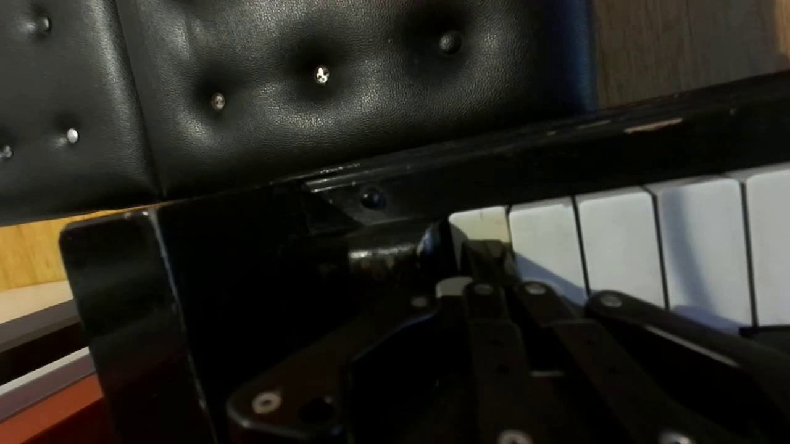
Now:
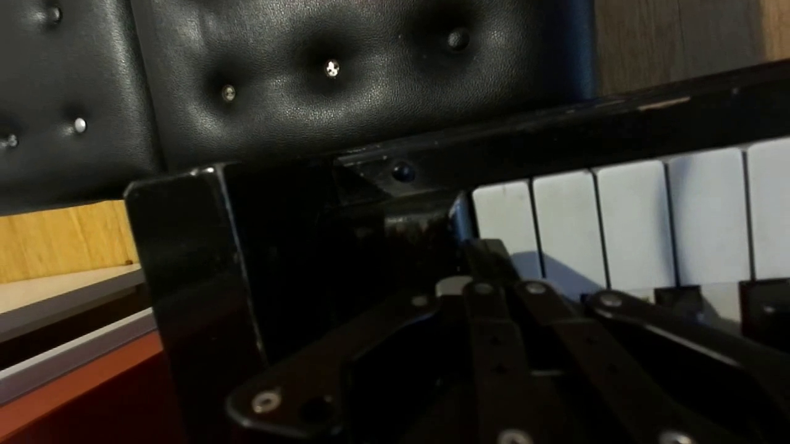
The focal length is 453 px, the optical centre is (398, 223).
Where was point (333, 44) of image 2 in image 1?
[322, 49]
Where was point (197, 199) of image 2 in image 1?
[131, 243]
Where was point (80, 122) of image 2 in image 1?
[72, 133]
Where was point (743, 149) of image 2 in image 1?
[741, 180]
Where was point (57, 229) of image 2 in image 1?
hidden
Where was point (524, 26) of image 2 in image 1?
[519, 28]
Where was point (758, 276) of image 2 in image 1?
[760, 321]
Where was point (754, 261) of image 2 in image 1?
[756, 305]
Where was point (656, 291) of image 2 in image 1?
hidden
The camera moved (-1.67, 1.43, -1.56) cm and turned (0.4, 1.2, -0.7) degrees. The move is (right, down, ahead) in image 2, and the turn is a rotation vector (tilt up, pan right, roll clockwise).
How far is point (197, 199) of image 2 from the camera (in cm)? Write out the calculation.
Same point in image 1: (131, 243)
Lens distortion: small
With the camera's turn undone = (131, 243) rotated by (-0.4, -1.2, 0.7) degrees = (118, 243)
Disparity in x = 118 − 197 = -79 px
Pixels from centre = 118 − 398 = -280 px
Depth = (focal length × move right − pixels from centre × move ahead) / disparity = (453 × (-1.67) − (-280) × (-1.56)) / (-79) = (-756.51 − 436.8) / (-79) = -1193.31 / (-79) = 15.1 cm
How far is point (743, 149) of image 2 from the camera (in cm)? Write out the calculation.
Same point in image 1: (741, 180)
Lens distortion: small
With the camera's turn undone = (741, 180) rotated by (-0.4, -1.2, 0.7) degrees = (727, 188)
Disparity in y = 188 − 149 = 39 px
Pixels from centre = 188 − 223 = -35 px
Depth = (focal length × move down − pixels from centre × move ahead) / disparity = (453 × 1.43 − (-35) × (-1.56)) / 39 = (647.79 − 54.6) / 39 = 593.19 / 39 = 15.2 cm
